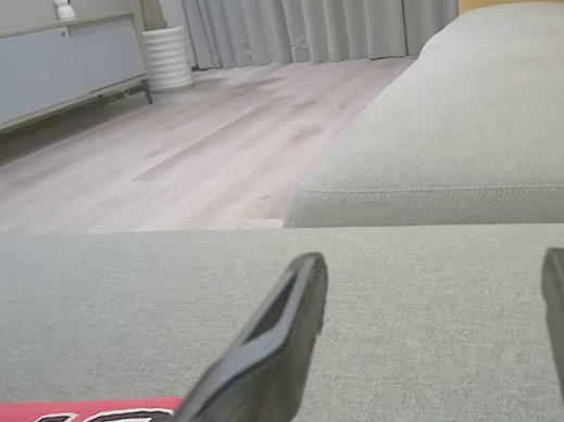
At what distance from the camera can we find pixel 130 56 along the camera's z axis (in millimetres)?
3239

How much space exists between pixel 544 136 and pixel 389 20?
3336mm

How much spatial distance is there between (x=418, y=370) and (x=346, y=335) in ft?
0.183

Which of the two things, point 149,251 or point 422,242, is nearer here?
point 422,242

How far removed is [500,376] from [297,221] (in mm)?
484

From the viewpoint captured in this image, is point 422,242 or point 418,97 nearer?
point 422,242

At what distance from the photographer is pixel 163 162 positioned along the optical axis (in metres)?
2.228

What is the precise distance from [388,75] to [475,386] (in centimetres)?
310.9

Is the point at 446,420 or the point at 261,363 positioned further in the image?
the point at 446,420

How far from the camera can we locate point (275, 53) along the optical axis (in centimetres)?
417.4

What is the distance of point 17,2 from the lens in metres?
3.061

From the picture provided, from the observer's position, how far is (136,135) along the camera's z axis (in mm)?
2741

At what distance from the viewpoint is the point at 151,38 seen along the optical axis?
3.497m

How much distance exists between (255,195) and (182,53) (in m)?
2.264

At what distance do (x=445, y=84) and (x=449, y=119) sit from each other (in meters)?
0.274

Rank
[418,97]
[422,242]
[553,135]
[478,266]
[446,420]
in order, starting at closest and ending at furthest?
1. [446,420]
2. [478,266]
3. [422,242]
4. [553,135]
5. [418,97]

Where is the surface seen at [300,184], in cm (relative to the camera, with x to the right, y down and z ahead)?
(2.6, -3.5, 74.2)

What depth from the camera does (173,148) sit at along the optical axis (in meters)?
2.394

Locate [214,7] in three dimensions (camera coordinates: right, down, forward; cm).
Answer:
(-46.4, -148.9, 419.1)

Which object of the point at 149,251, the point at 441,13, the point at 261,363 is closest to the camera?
the point at 261,363

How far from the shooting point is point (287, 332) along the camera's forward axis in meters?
0.089

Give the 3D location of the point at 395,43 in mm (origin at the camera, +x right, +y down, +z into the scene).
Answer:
(791, -1196, 3769)

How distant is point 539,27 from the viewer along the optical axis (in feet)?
5.525
